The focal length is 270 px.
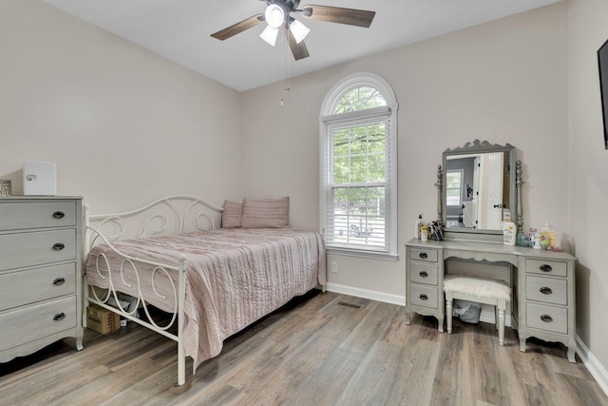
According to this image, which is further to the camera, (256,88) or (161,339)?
(256,88)

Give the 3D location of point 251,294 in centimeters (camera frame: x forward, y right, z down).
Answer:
(214, -42, 72)

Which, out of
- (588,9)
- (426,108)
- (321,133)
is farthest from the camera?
(321,133)

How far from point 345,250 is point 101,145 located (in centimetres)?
268

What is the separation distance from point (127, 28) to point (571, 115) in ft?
12.6

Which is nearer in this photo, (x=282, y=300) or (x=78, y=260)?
(x=78, y=260)

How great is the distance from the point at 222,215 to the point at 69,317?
1938mm

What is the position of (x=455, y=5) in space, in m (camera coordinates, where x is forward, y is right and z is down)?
(2.19, 1.23, -1.60)

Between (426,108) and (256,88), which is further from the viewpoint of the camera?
(256,88)

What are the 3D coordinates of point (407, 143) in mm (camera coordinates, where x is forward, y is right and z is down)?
(2787, 1064, -618)

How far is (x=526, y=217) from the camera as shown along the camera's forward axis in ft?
7.53

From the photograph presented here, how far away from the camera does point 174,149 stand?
312 centimetres

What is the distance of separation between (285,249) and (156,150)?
179 centimetres

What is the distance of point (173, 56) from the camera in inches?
116

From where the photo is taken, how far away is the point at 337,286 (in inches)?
126

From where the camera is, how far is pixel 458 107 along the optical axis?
255 centimetres

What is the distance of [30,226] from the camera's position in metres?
1.76

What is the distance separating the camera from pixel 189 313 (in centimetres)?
164

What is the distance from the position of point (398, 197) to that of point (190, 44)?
2644 mm

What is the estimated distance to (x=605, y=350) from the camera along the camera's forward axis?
1.60 metres

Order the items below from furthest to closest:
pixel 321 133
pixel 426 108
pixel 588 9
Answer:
pixel 321 133
pixel 426 108
pixel 588 9

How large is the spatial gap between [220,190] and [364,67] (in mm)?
2352

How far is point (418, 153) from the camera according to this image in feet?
8.96
